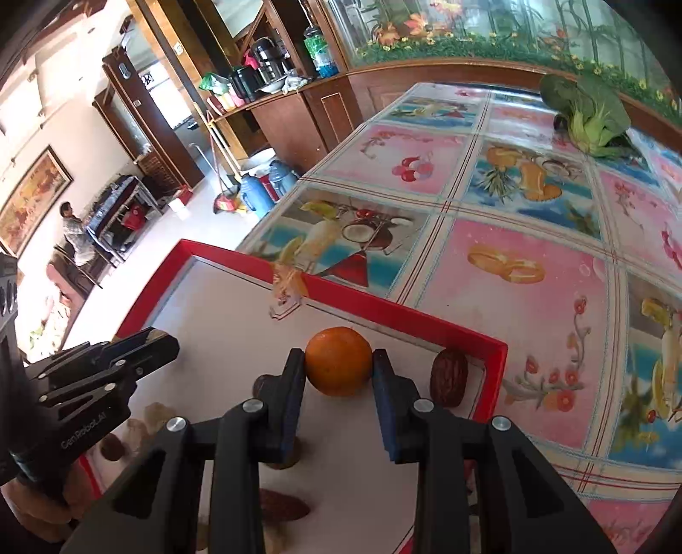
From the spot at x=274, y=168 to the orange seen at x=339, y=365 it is 150.7 centimeters.
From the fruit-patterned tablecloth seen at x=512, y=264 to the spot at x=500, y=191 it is 7.8 centimeters.
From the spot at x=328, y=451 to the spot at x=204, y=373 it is 9.8 centimeters.
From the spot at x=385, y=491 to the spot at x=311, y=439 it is 4.5 centimeters.
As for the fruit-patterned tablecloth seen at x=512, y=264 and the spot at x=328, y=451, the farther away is the fruit-patterned tablecloth seen at x=512, y=264.
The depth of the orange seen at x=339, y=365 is 10.5 centimeters.
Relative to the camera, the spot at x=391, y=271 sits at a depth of 16.7 centimeters.
